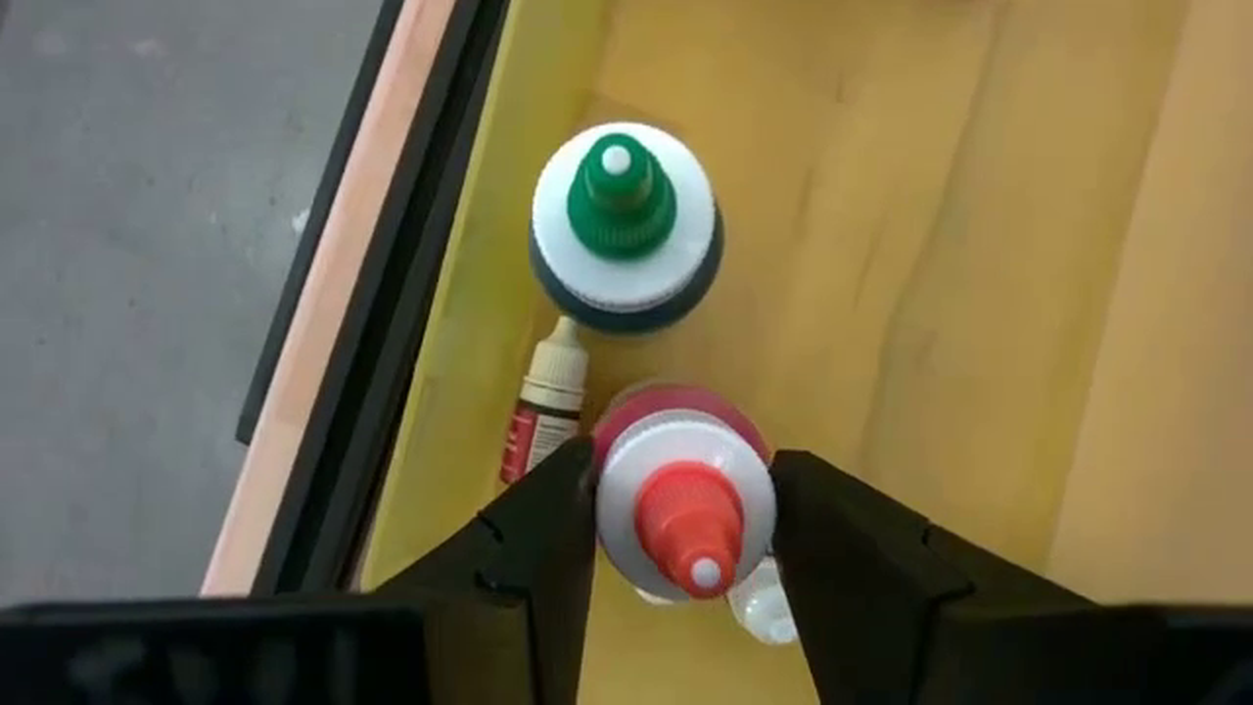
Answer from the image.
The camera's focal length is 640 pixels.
In comparison to the green cap near (627, 216), how is the tiny bottle placed relative to the camera: farther or closer?
Answer: farther
Please state whether the tiny bottle is down or up from the green cap near (627, 216) in the image frame.
Answer: down
Is the tiny bottle at a smaller or larger distance from the camera than the red cap near (682, 514)? Say closer or farther.
Answer: farther
Does the red cap near (682, 514) have a width above 0.03 metres?
Answer: No
In this photo, which way must the red cap near (682, 514) travel vertically to reach the green cap near (627, 216): up or down?
Answer: up
